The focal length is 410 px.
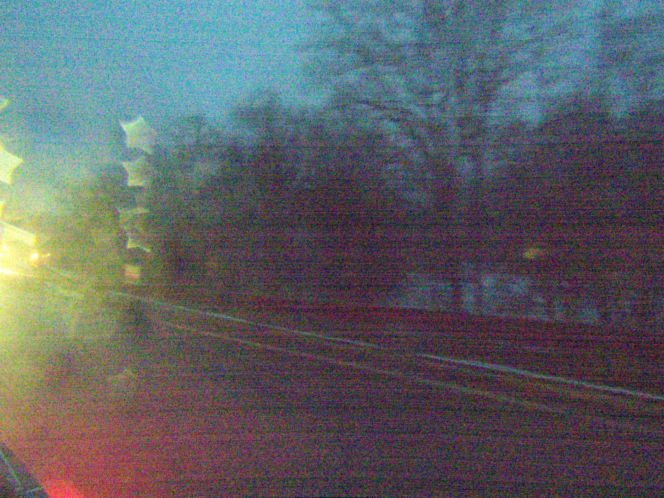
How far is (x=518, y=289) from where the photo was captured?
22.9 m

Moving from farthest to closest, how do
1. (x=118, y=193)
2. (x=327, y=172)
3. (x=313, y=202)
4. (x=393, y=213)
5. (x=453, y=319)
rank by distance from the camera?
(x=118, y=193) → (x=313, y=202) → (x=393, y=213) → (x=327, y=172) → (x=453, y=319)

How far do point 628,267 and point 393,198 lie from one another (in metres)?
18.7

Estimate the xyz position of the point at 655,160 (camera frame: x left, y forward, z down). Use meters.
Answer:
(-24.82, 31.87, -6.58)

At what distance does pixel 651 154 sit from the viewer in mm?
29077

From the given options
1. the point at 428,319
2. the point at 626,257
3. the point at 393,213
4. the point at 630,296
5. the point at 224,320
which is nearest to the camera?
the point at 630,296

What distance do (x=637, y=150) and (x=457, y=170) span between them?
49.6 ft

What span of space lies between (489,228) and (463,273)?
5.23 metres

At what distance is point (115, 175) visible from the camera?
240 feet

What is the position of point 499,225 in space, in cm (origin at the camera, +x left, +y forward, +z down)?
(-1060, 2628, -144)

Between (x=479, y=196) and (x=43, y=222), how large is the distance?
49.4 meters

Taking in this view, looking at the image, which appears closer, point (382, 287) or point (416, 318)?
point (416, 318)

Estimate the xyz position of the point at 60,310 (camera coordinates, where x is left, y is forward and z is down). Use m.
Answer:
(7.63, 11.60, 1.68)

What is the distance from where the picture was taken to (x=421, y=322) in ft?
74.0

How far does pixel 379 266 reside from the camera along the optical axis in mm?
33615

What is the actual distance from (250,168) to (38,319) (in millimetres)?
34044

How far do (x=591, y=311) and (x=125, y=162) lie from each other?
7536cm

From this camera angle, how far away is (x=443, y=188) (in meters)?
35.5

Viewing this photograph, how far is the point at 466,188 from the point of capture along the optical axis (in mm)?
36341

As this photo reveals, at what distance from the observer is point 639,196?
22.6m

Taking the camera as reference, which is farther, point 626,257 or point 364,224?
point 364,224

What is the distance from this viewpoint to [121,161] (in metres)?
73.9

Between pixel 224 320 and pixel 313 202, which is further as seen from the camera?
pixel 313 202
